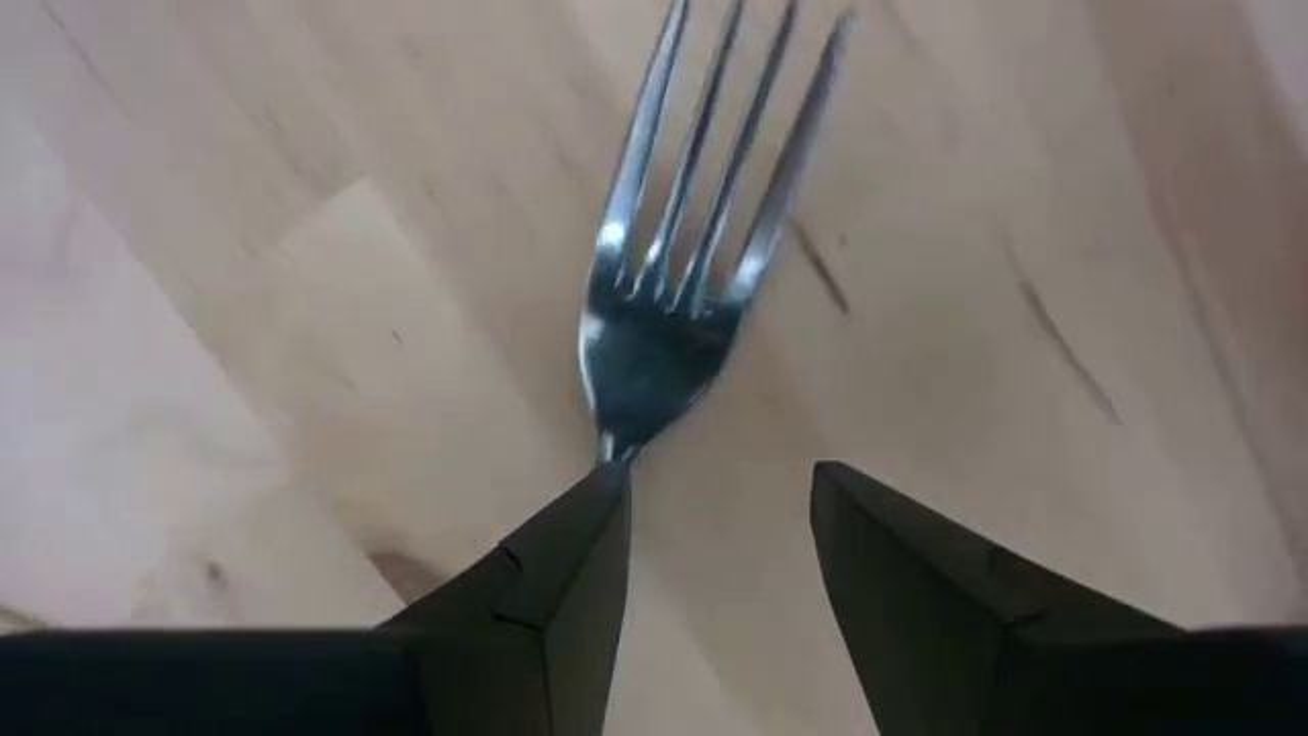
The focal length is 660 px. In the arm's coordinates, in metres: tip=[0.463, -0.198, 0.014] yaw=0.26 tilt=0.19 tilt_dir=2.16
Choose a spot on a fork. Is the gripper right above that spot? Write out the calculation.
Fork: pixel (657, 358)
Spot straight below the gripper: (717, 458)
Offset right in the picture ~ -0.011 m
Offset up in the picture ~ 0.018 m
Picture right, in the arm's axes = (cos(yaw), sin(yaw)) = (cos(0.26), sin(0.26)) = (0.966, 0.257)
Picture up, in the arm's axes = (-sin(yaw), cos(yaw)) = (-0.257, 0.966)
Move = offset right * picture right + offset up * picture up = -0.011 * (0.966, 0.257) + 0.018 * (-0.257, 0.966) = (-0.015, 0.015) m
New position = tip + move = (0.463, -0.198) + (-0.015, 0.015) = (0.448, -0.183) m
Length of the move = sqrt((-0.015)**2 + 0.015**2) = 0.021 m
Lined up (within 0.02 m)? 0.021 >= 0.02, so no
